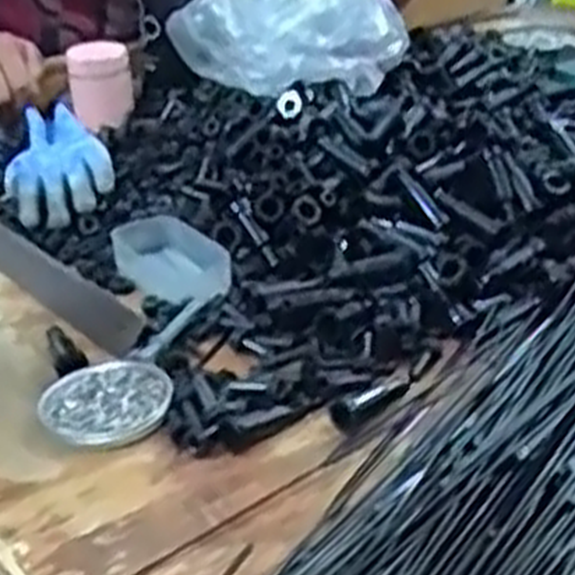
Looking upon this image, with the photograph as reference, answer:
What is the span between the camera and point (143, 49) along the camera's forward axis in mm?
1249

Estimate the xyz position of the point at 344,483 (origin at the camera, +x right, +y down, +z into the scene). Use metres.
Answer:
(0.035, 0.121, 0.666)

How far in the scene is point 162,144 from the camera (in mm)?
1052

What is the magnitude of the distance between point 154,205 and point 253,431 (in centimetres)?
34.0

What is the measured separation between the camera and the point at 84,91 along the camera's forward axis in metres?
1.16

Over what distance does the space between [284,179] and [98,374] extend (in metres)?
0.24

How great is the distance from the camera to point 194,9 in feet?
3.62

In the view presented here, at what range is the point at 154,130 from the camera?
42.72 inches

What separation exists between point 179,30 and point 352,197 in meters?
0.34

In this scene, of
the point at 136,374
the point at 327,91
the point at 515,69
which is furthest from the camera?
the point at 515,69

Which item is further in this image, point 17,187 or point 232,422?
point 17,187

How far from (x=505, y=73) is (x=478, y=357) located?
547mm

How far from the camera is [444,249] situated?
2.833 feet

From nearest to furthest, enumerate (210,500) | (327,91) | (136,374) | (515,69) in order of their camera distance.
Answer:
(210,500) → (136,374) → (327,91) → (515,69)

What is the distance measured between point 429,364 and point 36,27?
69.7 centimetres

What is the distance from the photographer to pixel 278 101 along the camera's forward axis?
41.68 inches

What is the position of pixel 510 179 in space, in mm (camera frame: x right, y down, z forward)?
(183, -89, 900)

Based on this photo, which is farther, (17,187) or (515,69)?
(515,69)

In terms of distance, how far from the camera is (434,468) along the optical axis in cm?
62.5

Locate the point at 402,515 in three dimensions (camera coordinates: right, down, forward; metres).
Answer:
(0.064, 0.128, 0.604)

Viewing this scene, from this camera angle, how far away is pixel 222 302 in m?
0.84

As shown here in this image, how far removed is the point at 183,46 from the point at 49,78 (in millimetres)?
163

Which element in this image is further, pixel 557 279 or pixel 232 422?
pixel 557 279
